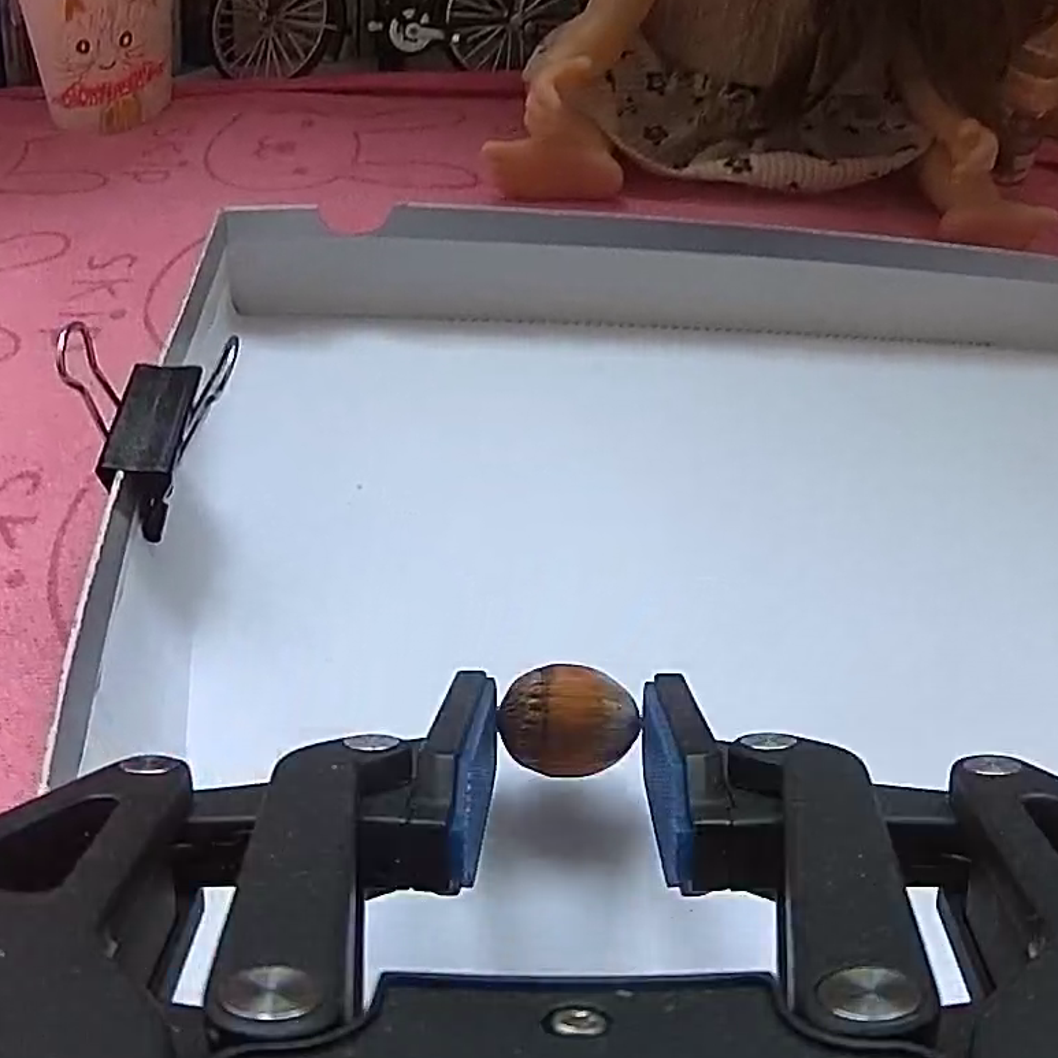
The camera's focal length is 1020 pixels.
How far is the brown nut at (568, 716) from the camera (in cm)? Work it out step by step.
Physical span ~ 1.9 cm
Edge pixels: (568, 664), (568, 778)
Apparent span = 778 - 664 = 114 px
Distance = focal length * physical span / apparent span = 1020 * 1.9 / 114 = 17.0 cm
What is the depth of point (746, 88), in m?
0.37
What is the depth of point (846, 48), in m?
0.35
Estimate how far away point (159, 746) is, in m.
0.17
